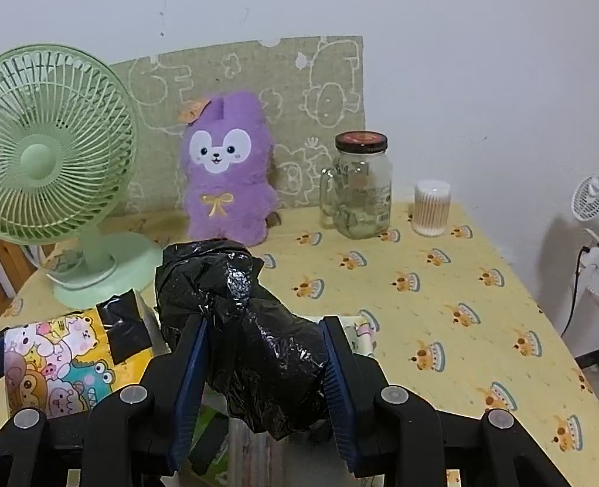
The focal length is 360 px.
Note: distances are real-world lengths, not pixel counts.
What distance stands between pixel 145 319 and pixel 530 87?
68.7cm

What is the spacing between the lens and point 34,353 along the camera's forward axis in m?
0.117

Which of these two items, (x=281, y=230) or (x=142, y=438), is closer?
(x=142, y=438)

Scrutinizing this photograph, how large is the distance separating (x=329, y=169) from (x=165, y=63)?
300 mm

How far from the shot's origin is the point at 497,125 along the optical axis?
1.796 feet

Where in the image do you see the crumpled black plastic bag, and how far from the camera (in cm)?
[249,338], 10.7 cm

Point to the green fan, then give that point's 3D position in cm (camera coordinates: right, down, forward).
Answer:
(44, 162), at (-23.3, -7.4, 26.6)

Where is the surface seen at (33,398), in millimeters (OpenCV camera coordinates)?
(-104, 64, 106)

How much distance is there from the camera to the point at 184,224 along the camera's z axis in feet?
1.854

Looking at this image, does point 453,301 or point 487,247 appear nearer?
point 453,301

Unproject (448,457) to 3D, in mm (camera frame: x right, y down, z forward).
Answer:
(35, 49, 67)

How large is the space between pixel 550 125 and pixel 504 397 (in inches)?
21.41

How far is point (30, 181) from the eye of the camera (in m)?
0.267

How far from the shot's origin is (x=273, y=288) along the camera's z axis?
42.8cm

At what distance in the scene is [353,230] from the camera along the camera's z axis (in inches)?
19.96

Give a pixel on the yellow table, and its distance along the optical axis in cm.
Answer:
(472, 303), 38.0 cm

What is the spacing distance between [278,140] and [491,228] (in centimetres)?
45.1

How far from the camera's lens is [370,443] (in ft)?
0.226

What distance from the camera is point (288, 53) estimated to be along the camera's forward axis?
484 mm
